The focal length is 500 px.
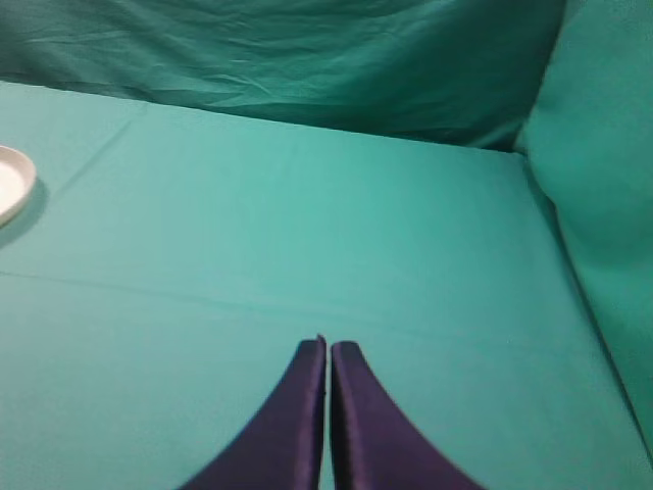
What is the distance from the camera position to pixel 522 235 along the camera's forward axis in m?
0.542

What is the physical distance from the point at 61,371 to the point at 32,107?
48.0 centimetres

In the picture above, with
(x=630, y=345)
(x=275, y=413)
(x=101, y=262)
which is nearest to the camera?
(x=275, y=413)

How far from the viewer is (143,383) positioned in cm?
37.6

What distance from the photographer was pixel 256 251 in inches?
19.64

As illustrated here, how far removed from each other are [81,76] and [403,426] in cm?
82.4

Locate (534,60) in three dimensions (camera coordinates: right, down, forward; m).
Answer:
(0.264, -0.213, 0.650)

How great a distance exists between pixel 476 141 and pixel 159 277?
0.484 m

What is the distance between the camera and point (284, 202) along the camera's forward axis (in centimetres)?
56.6

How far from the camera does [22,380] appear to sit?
14.68 inches

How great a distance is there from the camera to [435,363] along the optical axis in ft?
1.325

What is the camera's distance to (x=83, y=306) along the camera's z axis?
431 millimetres

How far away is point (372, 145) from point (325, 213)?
0.170m

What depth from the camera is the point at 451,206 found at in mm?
578

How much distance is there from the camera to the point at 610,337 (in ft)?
1.360

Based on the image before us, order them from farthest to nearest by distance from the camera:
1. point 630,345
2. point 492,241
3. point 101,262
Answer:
1. point 492,241
2. point 101,262
3. point 630,345

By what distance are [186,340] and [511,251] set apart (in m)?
0.331

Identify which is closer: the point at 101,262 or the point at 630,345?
the point at 630,345

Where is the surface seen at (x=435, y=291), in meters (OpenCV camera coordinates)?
(0.100, 0.061, 0.469)

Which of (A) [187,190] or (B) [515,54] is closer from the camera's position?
(A) [187,190]

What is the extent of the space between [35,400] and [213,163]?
33.6 centimetres

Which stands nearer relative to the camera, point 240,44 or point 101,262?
point 101,262

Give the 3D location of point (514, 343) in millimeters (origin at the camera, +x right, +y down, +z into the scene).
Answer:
(157, 98, 424)
